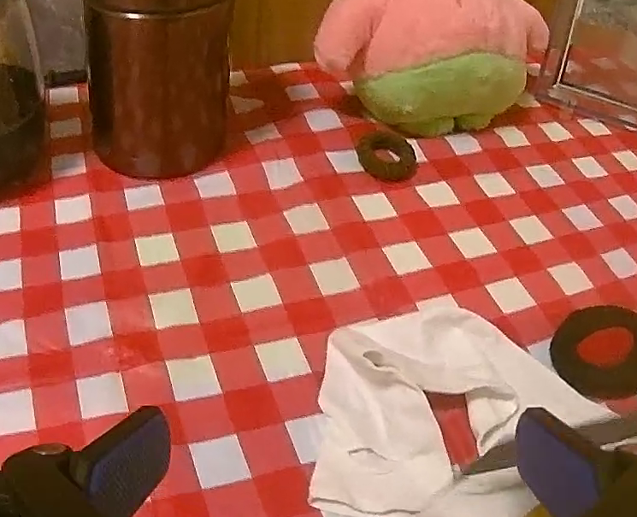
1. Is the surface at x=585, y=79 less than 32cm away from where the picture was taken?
No.
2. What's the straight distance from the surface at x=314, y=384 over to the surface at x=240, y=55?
360mm.
